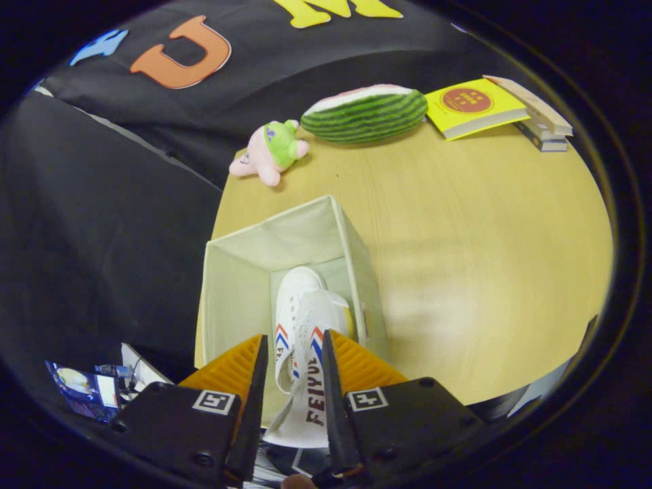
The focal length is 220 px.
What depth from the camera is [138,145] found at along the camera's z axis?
0.51 metres

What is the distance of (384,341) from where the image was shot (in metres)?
0.27

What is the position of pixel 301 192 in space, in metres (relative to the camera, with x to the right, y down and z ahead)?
(-0.054, -0.137, 0.487)

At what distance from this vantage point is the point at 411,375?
0.26 m

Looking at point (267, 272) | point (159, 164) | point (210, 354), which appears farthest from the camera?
point (159, 164)

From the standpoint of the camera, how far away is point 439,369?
0.808 ft

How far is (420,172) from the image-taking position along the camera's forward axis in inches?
14.81

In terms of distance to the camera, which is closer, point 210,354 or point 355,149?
point 210,354

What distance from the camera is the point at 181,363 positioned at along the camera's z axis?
0.71 meters

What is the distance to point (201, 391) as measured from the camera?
0.191ft

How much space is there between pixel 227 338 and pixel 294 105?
0.70 meters

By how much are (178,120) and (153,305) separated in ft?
2.69

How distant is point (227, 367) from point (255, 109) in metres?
0.73

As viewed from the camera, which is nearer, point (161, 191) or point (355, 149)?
point (355, 149)

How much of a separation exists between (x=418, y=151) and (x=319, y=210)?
0.32 meters

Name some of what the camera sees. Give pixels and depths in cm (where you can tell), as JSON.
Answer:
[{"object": "watermelon-slice plush", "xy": [365, 113], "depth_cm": 35.0}, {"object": "wooden desk", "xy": [459, 271], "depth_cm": 29.3}, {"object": "white canvas shoe", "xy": [301, 340]}, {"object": "open storage box", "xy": [228, 284], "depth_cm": 28.7}, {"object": "yellow book", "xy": [471, 106]}]

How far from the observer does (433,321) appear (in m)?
0.28

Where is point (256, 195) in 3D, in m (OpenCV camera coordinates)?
(-0.184, -0.154, 0.558)
